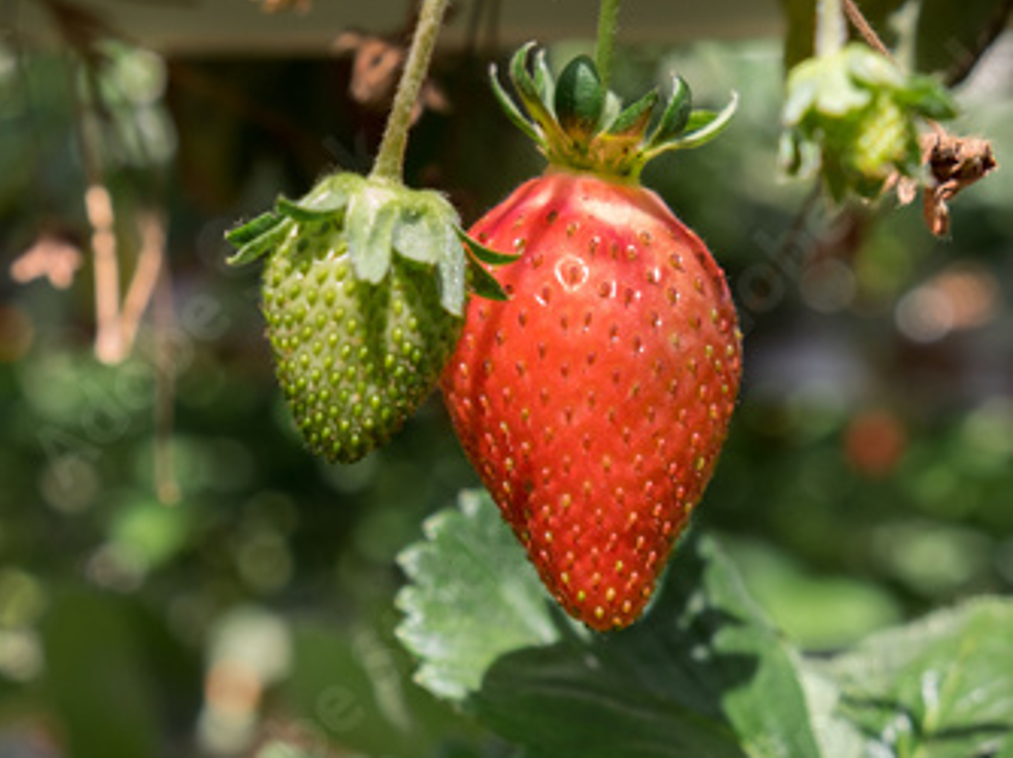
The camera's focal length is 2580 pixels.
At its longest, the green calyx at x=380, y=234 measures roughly 2.9cm.
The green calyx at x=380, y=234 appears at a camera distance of 26.4cm.
